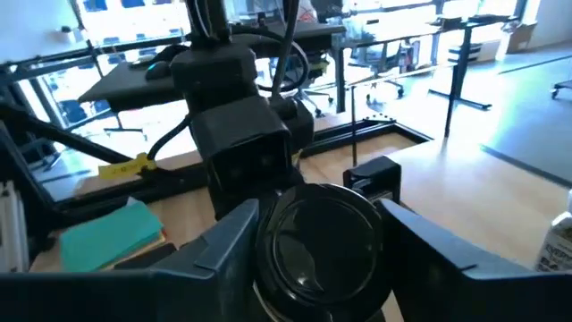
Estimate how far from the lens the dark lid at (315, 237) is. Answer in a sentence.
The z-distance from the camera to the dark lid at (315, 237) is 0.089 metres.
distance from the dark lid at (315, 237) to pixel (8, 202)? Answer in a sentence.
Between the dark lid at (315, 237) and pixel (8, 202), the distance is 0.556 metres.
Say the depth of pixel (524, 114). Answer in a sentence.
Pixel (524, 114) has a depth from the camera of 2.558 metres.
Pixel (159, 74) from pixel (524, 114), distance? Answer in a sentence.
Measured in 3D, the distance from pixel (159, 74) to pixel (524, 114) is 3.011 metres.
